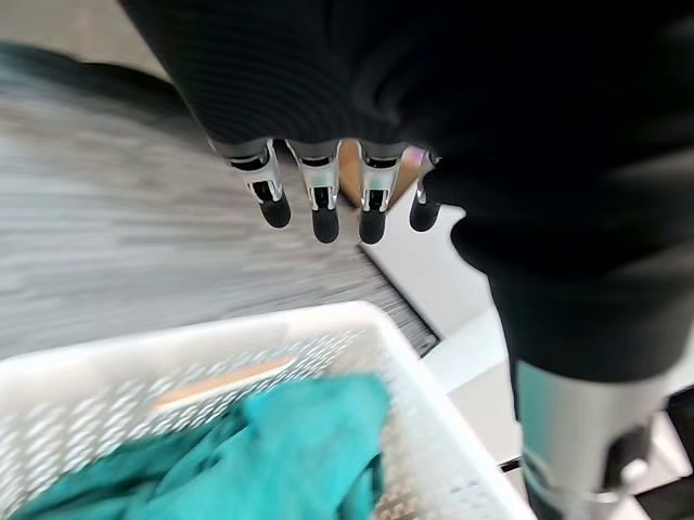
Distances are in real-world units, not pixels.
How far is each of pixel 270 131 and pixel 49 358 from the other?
15.5 cm

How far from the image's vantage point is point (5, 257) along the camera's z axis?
565 mm

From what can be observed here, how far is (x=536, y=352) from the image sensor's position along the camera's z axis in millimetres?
72

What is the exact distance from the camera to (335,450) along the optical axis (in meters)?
0.222

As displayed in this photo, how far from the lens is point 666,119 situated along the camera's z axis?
4.5cm

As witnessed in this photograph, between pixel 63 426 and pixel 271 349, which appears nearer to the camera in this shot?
pixel 63 426

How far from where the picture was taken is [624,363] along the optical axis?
62mm

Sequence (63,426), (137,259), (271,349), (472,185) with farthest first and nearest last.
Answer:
(137,259)
(271,349)
(63,426)
(472,185)

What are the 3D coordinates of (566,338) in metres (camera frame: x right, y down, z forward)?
(0.041, 0.011, 0.066)

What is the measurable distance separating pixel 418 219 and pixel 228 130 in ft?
0.283

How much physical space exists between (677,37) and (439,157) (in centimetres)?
3.5

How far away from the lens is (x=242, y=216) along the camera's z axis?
1.065 m

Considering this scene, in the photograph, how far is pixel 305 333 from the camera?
237mm

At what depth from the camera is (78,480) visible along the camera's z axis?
18.6 cm

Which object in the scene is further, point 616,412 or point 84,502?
point 84,502

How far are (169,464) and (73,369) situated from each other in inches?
3.42

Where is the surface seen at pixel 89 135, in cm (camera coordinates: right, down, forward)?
(-66.5, -36.4, 85.1)
